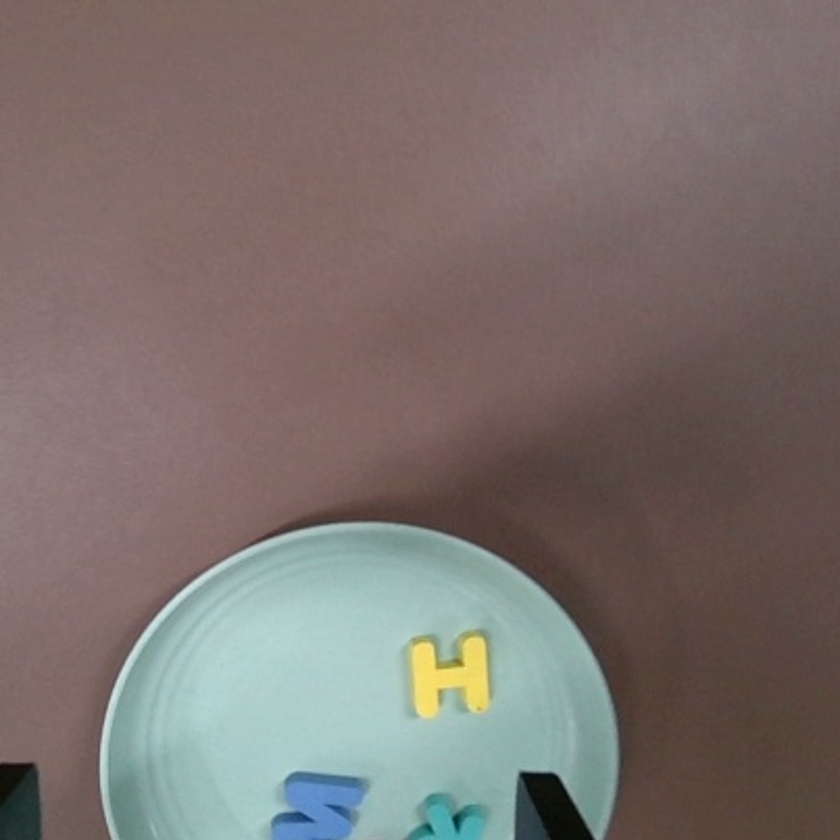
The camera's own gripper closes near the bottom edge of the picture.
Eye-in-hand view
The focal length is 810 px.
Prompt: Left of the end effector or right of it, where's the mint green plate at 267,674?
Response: Looks like left.

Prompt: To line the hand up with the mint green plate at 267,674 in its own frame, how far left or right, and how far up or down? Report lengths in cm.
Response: It's 1.6 centimeters left and 2.0 centimeters down.

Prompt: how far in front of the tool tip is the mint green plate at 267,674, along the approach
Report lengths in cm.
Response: The mint green plate at 267,674 is 16.1 centimeters ahead.

